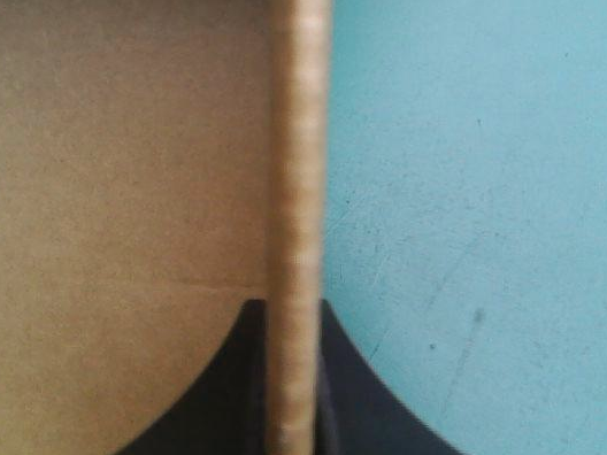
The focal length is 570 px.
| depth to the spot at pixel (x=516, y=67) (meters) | 0.443 |
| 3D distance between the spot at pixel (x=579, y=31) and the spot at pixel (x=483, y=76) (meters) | 0.082 |
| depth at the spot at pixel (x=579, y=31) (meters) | 0.445 |
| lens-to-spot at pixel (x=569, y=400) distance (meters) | 0.380 |
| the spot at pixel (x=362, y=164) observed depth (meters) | 0.435 |
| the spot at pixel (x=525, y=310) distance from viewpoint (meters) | 0.397 |
